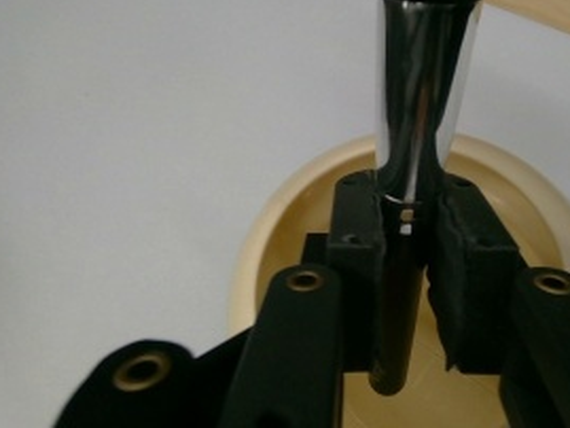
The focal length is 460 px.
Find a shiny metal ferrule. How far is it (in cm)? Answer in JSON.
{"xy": [426, 30], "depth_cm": 6.7}
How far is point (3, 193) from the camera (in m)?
0.29
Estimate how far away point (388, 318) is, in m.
0.10
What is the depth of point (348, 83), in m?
0.28
